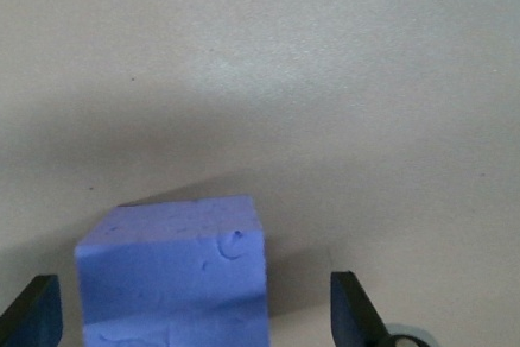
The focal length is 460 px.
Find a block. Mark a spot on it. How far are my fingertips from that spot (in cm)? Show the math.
Where the fingertips would meet: at (196, 280), depth ~ 16.4 cm
Block: at (172, 272), depth ~ 15.6 cm
Ahead = object depth - fingertip depth = 15.6 - 16.4 = -0.8 cm
Right of the fingertips ~ -0.7 cm
Down from the fingertips ~ -0.6 cm
Total distance = sqrt(ahead**2 + right**2 + down**2) = sqrt((-0.8)**2 + (-0.7)**2 + (-0.6)**2) = 1.2 cm
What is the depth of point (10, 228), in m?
0.21
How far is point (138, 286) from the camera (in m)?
0.15
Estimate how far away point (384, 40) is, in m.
0.21
